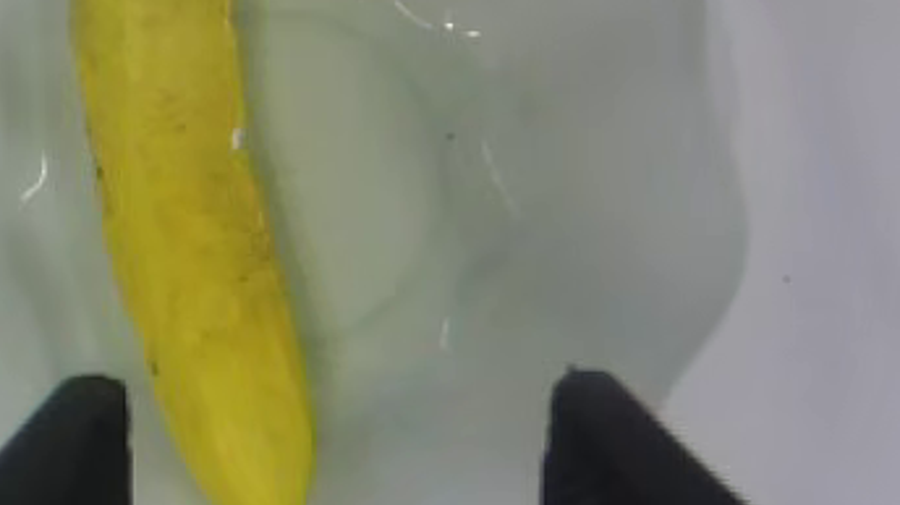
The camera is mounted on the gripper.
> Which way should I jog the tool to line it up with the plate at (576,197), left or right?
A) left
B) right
B) right
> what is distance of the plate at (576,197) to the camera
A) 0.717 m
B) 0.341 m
B) 0.341 m
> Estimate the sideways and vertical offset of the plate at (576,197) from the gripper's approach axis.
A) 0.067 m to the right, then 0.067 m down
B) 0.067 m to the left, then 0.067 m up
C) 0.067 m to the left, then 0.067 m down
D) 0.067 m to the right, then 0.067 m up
A) 0.067 m to the right, then 0.067 m down
